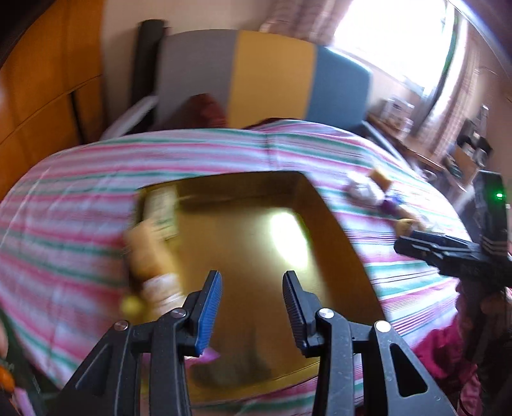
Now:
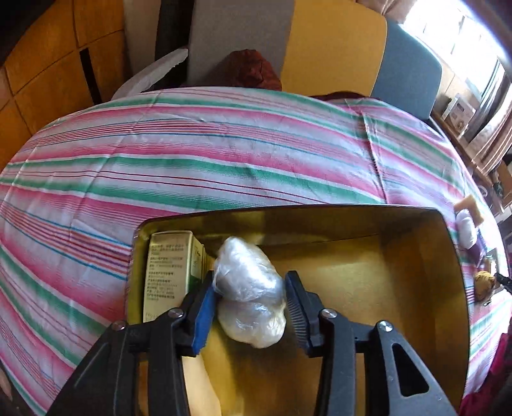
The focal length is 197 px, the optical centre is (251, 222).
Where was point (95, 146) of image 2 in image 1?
[102, 168]
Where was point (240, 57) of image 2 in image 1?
[195, 101]
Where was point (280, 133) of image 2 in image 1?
[211, 153]
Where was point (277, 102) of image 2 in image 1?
[212, 136]
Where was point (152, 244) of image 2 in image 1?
[146, 197]
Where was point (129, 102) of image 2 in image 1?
[120, 141]
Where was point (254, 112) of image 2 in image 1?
[197, 144]
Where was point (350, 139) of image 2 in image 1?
[259, 150]
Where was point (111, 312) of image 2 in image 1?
[119, 242]
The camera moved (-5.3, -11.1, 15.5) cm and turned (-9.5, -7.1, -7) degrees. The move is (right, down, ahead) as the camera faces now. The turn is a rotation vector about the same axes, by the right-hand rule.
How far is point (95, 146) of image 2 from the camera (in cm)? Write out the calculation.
Same point in image 1: (102, 168)
Lens distortion: too large to triangulate
Depth ≈ 20.4 cm
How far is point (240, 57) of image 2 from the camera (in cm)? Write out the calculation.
Same point in image 1: (195, 101)
Lens distortion: too large to triangulate
Depth ≈ 52.4 cm
